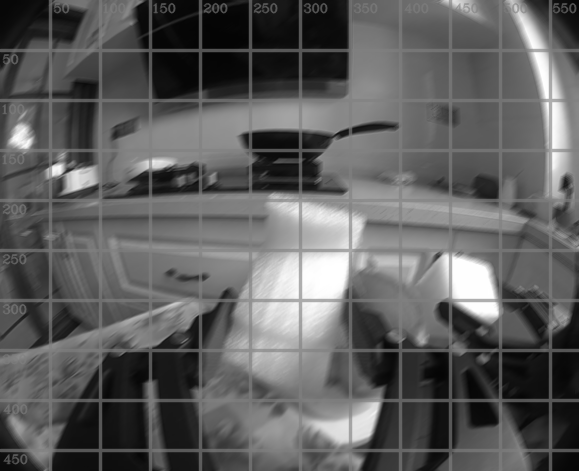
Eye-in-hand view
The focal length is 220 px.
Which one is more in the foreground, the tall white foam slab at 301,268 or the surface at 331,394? tall white foam slab at 301,268
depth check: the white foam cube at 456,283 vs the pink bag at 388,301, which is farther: pink bag
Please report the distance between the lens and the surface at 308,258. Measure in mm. 125
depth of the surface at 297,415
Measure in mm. 213
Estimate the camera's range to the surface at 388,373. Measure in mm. 61
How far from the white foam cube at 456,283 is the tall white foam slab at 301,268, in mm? 133
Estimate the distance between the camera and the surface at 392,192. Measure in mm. 546
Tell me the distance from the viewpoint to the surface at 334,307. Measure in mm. 111
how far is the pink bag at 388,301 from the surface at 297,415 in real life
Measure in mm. 268
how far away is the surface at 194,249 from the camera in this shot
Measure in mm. 524
